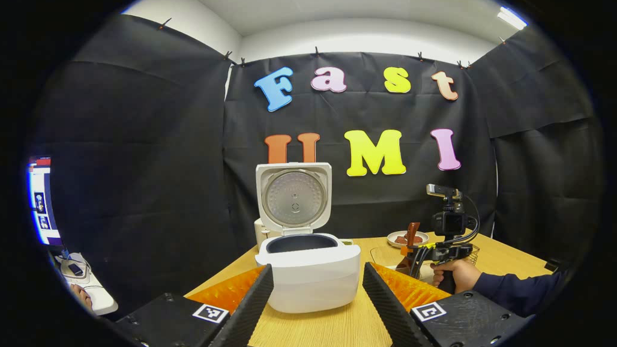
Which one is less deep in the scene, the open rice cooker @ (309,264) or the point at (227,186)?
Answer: the open rice cooker @ (309,264)
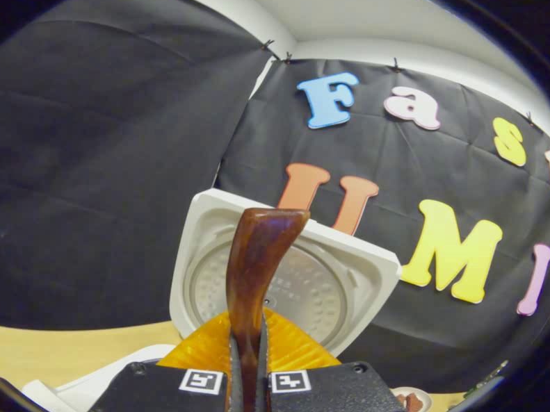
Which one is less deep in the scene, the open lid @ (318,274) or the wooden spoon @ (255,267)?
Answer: the wooden spoon
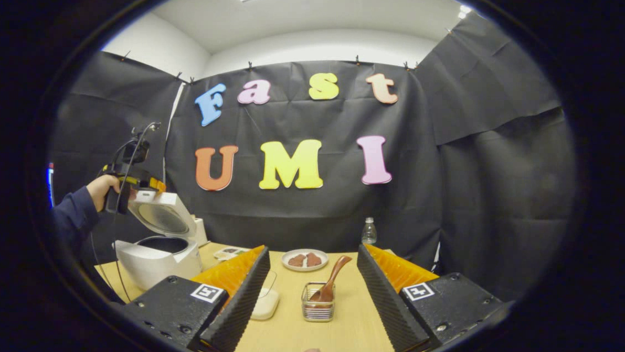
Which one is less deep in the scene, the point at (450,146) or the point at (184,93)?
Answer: the point at (450,146)
